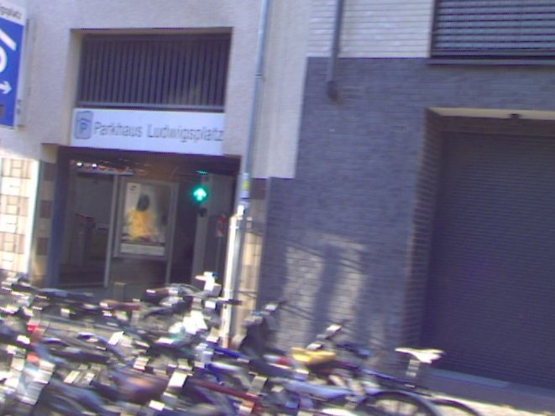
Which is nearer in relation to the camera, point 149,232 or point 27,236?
point 27,236

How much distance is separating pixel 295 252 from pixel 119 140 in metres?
3.04

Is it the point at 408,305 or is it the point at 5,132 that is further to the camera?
the point at 5,132

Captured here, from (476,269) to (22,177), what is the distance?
6.28m

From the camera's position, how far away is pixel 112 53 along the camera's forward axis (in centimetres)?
1356

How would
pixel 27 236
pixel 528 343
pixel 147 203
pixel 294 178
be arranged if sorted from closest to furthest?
1. pixel 528 343
2. pixel 294 178
3. pixel 27 236
4. pixel 147 203

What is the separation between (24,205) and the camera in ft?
37.5

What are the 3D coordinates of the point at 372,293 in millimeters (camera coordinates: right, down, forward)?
(1029, 903, 8945)

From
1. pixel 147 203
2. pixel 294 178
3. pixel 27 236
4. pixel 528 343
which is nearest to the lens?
pixel 528 343

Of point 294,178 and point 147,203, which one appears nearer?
point 294,178

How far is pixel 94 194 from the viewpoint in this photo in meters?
23.7

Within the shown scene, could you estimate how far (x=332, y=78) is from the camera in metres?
9.18

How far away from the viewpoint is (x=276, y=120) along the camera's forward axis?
9643mm

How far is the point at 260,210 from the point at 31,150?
3.75 metres

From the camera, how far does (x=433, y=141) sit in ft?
30.1

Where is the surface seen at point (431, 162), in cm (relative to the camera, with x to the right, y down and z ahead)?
(169, -48, 914)

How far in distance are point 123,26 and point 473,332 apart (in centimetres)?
577

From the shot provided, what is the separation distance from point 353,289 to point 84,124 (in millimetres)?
4486

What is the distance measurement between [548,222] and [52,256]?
22.0 ft

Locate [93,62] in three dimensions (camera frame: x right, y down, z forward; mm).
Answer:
(-2841, -2162, 12966)

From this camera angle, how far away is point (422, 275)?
9.18m

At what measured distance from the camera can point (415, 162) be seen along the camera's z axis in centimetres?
885

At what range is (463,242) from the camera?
913cm
